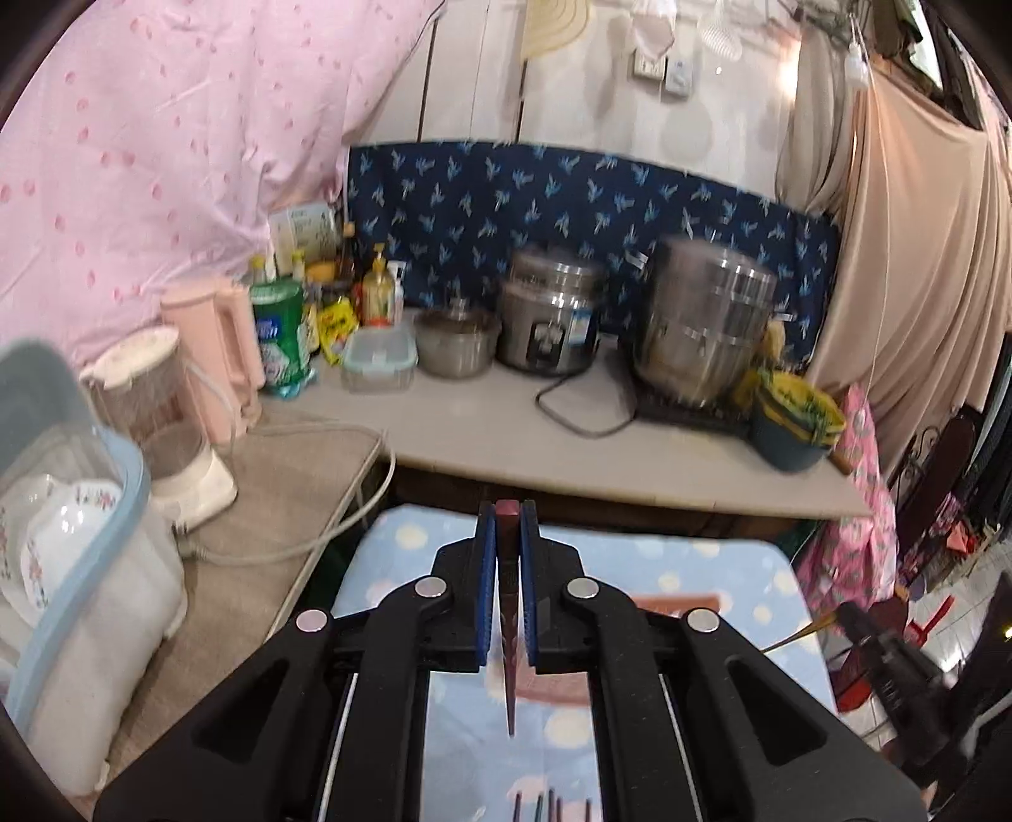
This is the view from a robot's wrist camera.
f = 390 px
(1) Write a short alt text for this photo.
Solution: A black gripper holds a thin pointed object in front of a cluttered kitchen counter with pots and appliances.
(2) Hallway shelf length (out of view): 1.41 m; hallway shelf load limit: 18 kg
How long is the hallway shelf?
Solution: The hallway shelf is 1.41 m long.
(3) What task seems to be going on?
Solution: Handling a thin, pointed utensil over a table
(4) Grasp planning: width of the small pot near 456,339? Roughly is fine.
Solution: It measures about 17 cm.
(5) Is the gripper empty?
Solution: No, it's holding something.
